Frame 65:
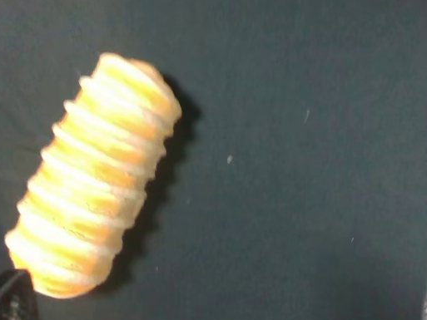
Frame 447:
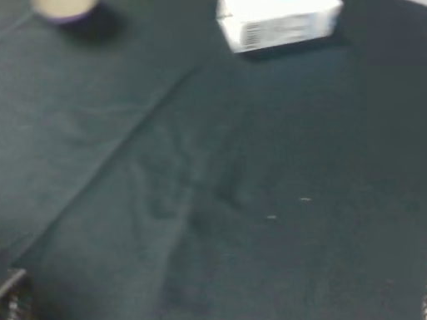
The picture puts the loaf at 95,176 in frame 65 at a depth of 27.8 centimeters.
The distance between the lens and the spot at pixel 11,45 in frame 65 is 29.5 centimeters.
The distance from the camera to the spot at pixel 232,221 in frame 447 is 38.2 centimeters.
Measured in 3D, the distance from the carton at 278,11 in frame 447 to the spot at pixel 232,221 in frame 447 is 21.9 centimeters.
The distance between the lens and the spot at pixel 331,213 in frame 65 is 29.5 centimeters.
